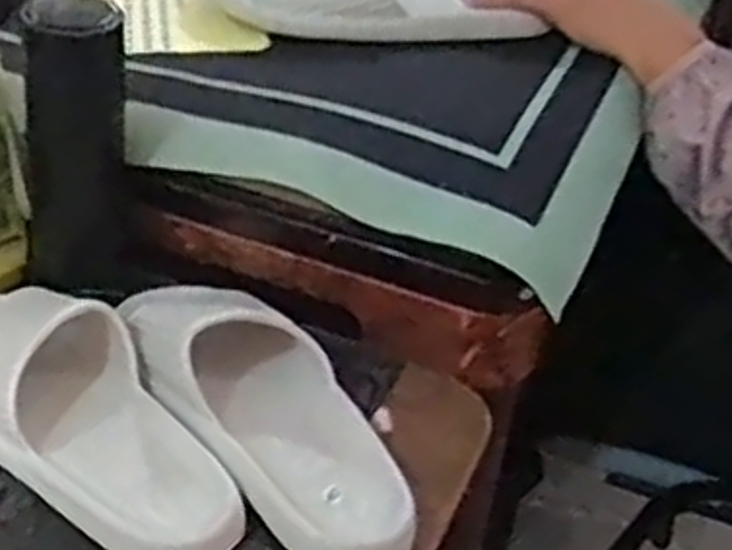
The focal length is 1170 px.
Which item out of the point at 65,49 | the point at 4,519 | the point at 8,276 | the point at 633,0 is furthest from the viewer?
the point at 633,0

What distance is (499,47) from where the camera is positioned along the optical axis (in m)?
0.900

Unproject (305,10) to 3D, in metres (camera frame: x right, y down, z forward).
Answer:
(-0.047, -0.199, 0.907)

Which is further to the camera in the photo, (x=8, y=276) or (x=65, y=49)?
(x=8, y=276)

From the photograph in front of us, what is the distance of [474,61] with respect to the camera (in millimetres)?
898

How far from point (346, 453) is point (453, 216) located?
16.2 centimetres

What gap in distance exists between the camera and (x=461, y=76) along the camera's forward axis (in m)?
0.890

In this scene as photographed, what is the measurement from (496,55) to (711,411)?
0.338m

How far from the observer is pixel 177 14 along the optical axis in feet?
3.046

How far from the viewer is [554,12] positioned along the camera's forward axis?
0.910m

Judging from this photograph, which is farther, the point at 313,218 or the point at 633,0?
the point at 633,0

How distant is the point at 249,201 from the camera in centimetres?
76.9

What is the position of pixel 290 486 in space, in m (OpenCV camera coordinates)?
(-0.043, 0.122, 0.669)

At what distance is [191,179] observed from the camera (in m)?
0.773

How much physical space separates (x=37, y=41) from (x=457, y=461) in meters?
0.370

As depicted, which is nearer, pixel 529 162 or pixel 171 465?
pixel 171 465

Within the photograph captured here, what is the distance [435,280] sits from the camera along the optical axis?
76.1 cm

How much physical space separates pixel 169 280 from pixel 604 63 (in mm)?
357

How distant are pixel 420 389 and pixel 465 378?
46 millimetres

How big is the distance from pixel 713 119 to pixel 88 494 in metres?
0.509

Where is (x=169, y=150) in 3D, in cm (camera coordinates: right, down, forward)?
(-13.0, -8.2, 77.6)

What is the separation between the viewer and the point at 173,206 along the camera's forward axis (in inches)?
31.40

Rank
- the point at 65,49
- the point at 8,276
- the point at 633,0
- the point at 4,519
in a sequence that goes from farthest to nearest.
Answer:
the point at 633,0 → the point at 8,276 → the point at 65,49 → the point at 4,519
